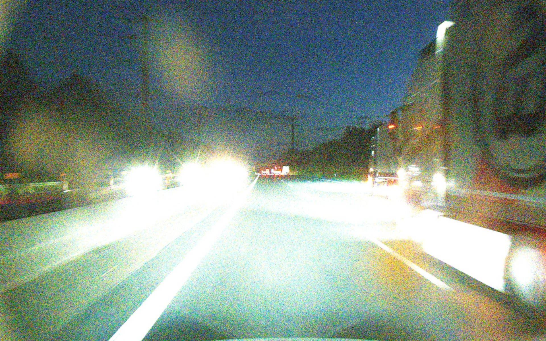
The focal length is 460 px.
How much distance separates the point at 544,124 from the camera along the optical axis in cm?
464

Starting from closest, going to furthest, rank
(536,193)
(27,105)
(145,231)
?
(536,193) → (145,231) → (27,105)

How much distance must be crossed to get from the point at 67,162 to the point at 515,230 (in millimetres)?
59402

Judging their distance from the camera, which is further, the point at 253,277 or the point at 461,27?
the point at 461,27

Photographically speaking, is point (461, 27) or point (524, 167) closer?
point (524, 167)

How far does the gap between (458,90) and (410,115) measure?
1.67 m

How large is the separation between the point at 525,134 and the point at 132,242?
7404 millimetres

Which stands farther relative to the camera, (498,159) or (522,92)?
(498,159)

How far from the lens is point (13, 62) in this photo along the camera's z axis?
55895 mm

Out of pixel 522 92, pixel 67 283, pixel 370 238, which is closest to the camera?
pixel 522 92

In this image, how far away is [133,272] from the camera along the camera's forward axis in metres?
6.71

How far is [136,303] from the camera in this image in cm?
518

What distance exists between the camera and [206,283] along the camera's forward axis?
6.03m

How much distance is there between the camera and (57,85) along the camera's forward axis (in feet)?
233

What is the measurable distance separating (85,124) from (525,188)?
71.0m

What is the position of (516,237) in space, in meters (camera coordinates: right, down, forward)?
(2.69, 0.75, 5.16)

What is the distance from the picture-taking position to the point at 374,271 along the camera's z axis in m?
7.00

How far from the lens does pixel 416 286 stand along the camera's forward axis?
6.14 meters

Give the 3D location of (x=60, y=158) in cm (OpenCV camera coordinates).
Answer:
(-2613, -103, 5536)

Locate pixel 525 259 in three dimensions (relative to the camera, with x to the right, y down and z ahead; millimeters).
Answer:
(2688, 950, 4980)

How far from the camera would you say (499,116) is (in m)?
5.54

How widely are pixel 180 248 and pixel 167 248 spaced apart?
0.84 ft

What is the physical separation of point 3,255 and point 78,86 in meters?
70.6
